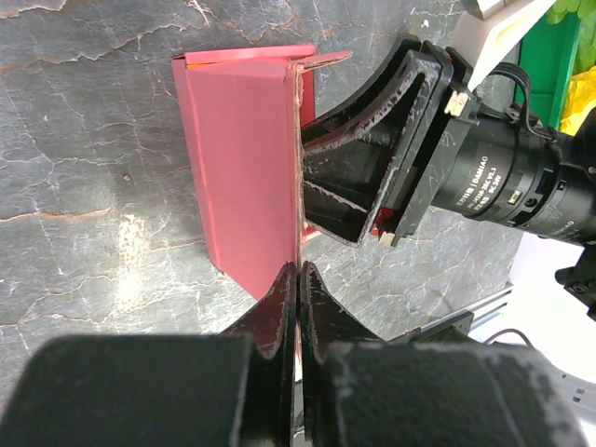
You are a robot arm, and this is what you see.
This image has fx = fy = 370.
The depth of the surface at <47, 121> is 7 inches.
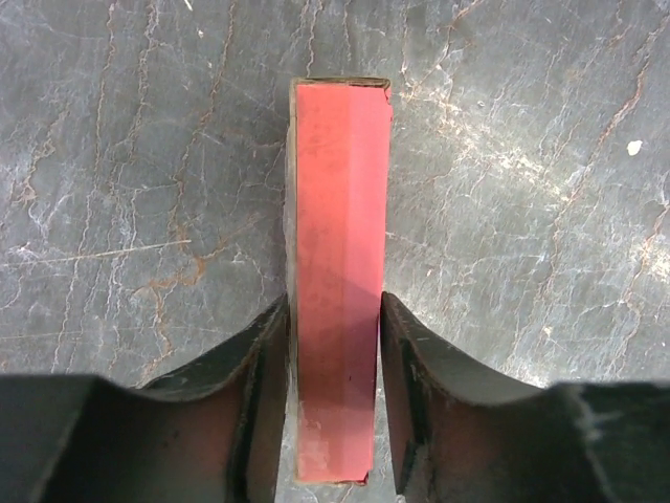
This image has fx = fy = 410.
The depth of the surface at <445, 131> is 7 inches.
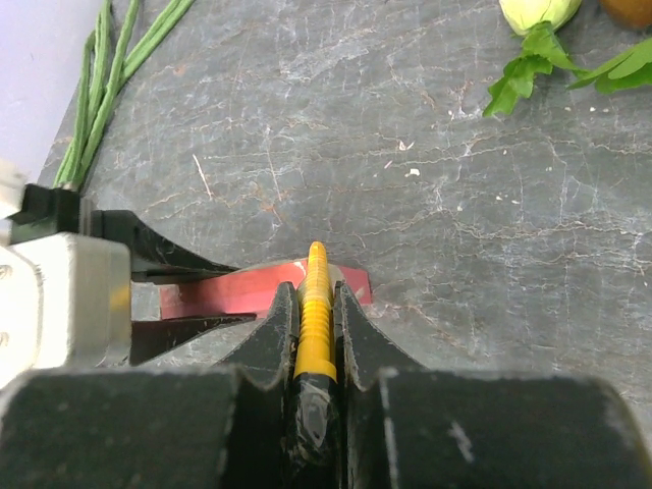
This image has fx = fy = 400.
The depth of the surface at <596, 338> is 9 inches.
